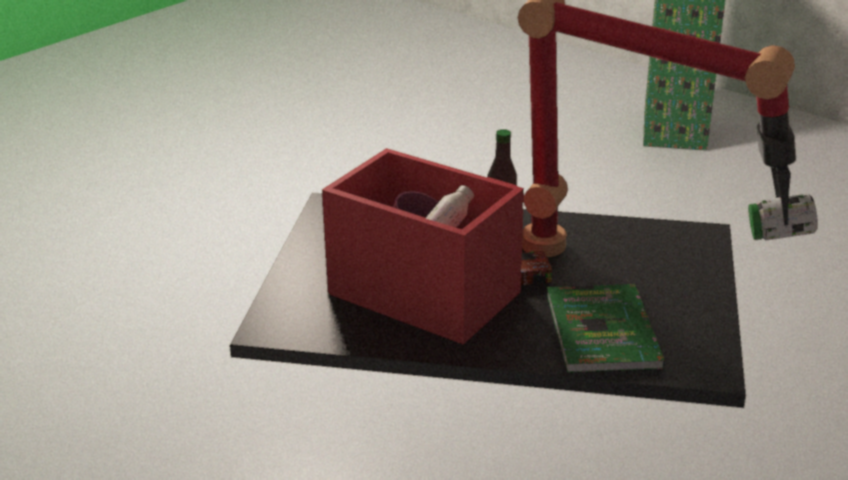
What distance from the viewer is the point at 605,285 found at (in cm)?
222.3

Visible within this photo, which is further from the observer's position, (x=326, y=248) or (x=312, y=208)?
(x=312, y=208)

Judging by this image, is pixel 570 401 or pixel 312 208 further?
pixel 570 401

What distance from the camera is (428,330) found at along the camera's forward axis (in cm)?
212.9

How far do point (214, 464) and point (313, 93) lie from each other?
7.040 feet

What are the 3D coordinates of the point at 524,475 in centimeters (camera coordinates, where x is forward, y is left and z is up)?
(273.0, -22.9, -53.7)

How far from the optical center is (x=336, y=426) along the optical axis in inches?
113.62

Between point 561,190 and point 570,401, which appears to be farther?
point 570,401

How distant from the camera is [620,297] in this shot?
2188mm

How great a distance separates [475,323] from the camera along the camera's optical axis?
83.20 inches

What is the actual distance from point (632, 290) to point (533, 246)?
0.748 feet

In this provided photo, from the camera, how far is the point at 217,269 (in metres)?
3.511

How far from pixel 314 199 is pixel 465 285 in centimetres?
62.4

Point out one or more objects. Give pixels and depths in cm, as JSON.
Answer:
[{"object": "jar", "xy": [773, 220], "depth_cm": 209.8}]

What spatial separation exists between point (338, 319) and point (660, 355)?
0.573m

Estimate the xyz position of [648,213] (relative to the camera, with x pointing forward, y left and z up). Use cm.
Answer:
(378.2, -70.9, 8.4)

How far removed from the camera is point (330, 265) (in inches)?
86.67

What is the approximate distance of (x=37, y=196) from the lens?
3.912 m
